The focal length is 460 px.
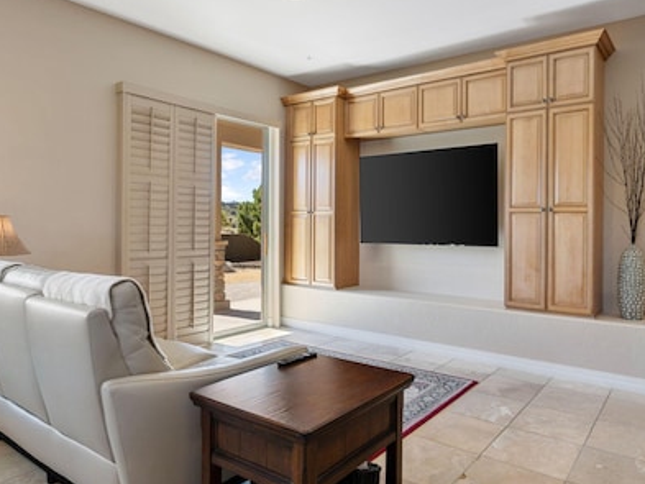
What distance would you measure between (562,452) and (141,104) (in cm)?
407

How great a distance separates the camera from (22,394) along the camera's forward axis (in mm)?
2316

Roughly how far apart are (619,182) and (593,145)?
0.51m

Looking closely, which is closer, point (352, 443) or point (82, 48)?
point (352, 443)

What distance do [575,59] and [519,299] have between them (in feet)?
6.58

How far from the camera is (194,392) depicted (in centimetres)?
170

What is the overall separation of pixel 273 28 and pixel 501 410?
3.58m

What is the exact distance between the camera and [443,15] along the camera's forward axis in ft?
11.9

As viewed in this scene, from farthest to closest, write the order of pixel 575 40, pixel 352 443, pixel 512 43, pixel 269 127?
pixel 269 127, pixel 512 43, pixel 575 40, pixel 352 443

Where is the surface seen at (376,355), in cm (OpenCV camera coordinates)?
(52, 103, 424)

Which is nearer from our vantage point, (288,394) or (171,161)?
(288,394)

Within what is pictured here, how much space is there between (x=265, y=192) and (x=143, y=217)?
1598 mm

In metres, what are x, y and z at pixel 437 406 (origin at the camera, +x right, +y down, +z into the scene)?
(0.79, 1.10, 3.05)

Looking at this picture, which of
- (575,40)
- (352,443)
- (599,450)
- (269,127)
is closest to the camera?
(352,443)

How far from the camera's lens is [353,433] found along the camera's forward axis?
1.58 meters

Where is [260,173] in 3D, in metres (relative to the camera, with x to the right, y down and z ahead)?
(-0.70, -0.83, 5.60)

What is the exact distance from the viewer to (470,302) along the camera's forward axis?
421 centimetres

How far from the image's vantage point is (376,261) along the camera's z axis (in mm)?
5188

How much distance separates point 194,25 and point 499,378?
3927 mm

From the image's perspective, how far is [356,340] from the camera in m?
4.80

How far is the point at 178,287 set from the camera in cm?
450

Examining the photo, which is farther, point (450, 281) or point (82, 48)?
point (450, 281)

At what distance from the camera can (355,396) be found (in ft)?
5.18
